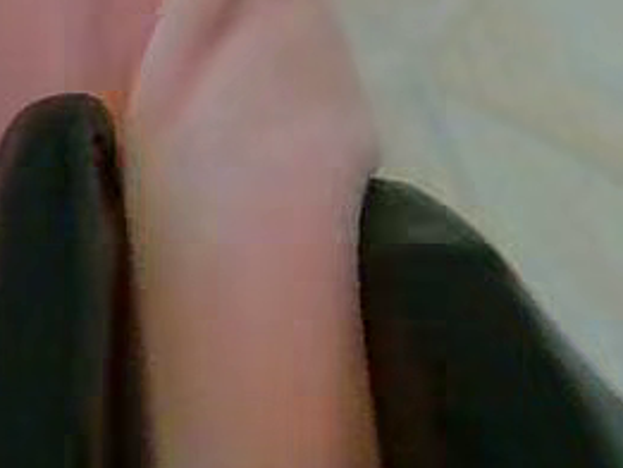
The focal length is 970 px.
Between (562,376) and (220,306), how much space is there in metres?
0.027

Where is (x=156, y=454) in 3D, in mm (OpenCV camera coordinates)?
(-12, 17, 77)

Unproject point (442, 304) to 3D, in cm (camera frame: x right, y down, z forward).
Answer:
(1.0, 0.5, 7.8)

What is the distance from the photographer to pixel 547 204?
201mm

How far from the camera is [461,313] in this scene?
0.252 ft

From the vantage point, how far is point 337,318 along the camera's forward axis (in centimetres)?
8.3

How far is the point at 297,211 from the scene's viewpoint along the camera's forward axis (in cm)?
8.9

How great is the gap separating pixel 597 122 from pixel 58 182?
15.0 centimetres

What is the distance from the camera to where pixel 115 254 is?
0.266ft

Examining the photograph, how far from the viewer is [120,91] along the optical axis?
0.336ft

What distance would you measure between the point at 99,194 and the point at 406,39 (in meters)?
0.155

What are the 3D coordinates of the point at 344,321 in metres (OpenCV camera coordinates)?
(0.002, 0.007, 0.083)

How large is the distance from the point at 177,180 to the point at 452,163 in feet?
0.414

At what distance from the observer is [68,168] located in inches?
3.31

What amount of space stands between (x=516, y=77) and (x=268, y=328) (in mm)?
150

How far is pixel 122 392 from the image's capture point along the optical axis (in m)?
0.076

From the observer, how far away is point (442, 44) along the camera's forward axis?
0.736 feet
